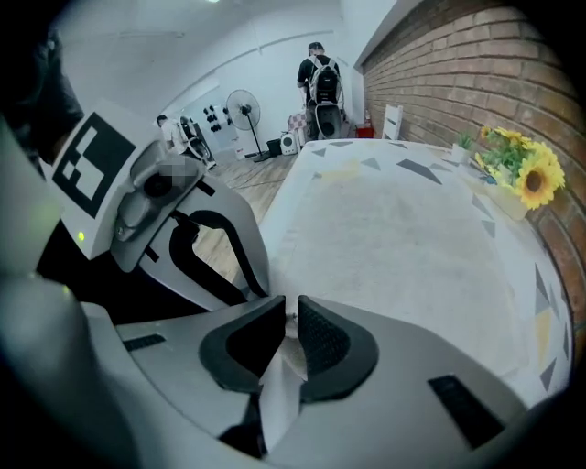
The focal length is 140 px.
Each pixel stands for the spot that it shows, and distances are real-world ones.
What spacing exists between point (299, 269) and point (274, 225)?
0.080 metres

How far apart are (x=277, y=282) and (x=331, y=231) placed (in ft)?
0.291

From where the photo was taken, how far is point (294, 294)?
0.414ft

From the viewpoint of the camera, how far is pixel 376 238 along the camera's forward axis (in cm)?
14.8

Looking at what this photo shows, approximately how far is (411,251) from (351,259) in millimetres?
72

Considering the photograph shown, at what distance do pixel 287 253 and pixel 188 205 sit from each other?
11.1cm

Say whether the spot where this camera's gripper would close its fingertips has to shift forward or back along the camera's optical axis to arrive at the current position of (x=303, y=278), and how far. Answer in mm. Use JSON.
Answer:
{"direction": "forward", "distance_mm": 29}

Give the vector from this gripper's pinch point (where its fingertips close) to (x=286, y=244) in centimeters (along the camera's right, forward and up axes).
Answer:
(-0.3, 6.3, 3.8)

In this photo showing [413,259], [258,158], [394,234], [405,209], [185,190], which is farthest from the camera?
[258,158]

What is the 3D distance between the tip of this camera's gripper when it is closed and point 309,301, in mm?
20

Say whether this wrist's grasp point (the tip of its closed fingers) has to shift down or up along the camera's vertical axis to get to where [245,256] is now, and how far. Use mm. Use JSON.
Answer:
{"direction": "up", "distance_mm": 34}

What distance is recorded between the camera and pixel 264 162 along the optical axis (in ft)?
8.490

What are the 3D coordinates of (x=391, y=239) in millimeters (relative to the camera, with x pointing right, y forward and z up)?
(113, 143, -9)

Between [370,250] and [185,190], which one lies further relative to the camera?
[370,250]

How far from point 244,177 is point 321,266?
2.557 meters

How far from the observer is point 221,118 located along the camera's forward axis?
235.0 centimetres

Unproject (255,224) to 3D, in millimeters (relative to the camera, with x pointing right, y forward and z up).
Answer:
(-31, 109, 6)

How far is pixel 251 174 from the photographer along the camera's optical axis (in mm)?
2310

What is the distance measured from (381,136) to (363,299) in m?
1.705

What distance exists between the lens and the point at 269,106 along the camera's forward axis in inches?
80.62

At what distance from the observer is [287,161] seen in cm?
235.3

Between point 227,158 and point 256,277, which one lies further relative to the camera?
point 227,158

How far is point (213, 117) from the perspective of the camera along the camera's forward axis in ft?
7.707

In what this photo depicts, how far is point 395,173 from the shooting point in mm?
232

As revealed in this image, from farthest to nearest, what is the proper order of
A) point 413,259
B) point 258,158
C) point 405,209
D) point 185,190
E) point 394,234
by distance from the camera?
point 258,158 → point 405,209 → point 394,234 → point 413,259 → point 185,190

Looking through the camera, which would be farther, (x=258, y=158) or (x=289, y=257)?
(x=258, y=158)

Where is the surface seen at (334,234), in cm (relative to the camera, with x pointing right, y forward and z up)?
(4.9, 16.5, -0.2)
